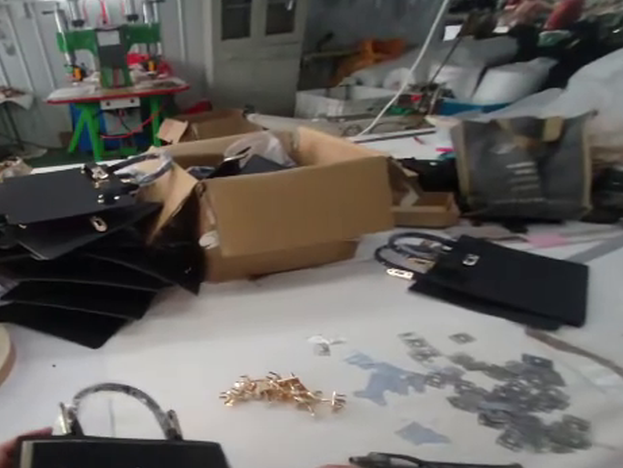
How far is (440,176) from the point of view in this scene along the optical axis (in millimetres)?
1283

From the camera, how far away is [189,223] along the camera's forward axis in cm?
74.5

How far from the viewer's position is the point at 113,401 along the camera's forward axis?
45.6cm

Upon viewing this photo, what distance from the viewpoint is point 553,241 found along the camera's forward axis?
1072 mm

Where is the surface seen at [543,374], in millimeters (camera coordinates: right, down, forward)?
(283, 247, 652)

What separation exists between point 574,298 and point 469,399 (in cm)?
35.4

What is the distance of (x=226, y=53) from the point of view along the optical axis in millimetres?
4384

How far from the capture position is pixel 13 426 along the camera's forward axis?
1.253ft

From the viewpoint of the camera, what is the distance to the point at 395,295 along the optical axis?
787 mm

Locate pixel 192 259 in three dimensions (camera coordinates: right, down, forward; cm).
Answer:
(-21.2, 5.6, 77.2)

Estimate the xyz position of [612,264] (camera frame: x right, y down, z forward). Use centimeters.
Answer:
(48.9, 8.8, 97.7)

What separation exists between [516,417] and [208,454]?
37.2 centimetres

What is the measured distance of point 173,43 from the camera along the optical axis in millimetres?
4290

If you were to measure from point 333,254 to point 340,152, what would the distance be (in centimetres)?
24.3

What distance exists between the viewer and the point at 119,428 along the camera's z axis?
423 mm

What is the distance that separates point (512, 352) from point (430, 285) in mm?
181

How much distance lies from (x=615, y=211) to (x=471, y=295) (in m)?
0.57
